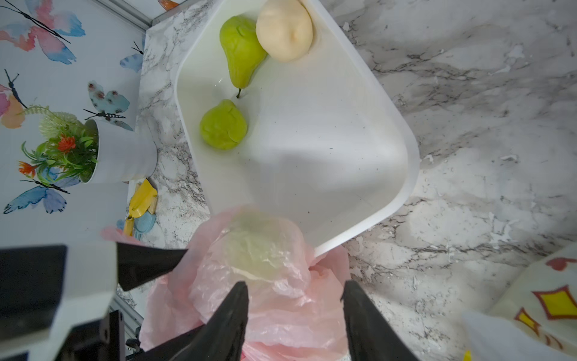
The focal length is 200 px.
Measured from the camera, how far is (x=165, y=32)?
51.3cm

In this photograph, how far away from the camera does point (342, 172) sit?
26.0cm

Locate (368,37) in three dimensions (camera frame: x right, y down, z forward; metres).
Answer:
(0.100, -0.167, 0.255)

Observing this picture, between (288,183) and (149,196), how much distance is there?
0.373 metres

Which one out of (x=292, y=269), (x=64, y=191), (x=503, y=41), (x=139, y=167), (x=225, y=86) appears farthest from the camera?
(x=64, y=191)

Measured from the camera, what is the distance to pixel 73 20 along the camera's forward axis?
19.19 inches

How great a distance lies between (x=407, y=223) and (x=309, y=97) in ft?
0.650

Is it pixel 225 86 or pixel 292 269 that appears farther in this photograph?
pixel 225 86

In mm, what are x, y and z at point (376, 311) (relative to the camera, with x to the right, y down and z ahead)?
(31, 45, 73)

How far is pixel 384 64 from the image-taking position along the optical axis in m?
0.243

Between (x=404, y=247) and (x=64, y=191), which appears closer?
(x=404, y=247)

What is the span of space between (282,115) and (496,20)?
249 millimetres

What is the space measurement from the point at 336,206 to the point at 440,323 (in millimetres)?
151

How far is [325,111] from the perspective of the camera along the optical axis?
27.8cm

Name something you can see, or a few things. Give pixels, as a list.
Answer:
- white tray (412,150)

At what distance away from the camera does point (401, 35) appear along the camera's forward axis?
0.235 m

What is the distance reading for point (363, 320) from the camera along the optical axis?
70 millimetres

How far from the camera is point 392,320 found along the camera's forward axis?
22.6cm
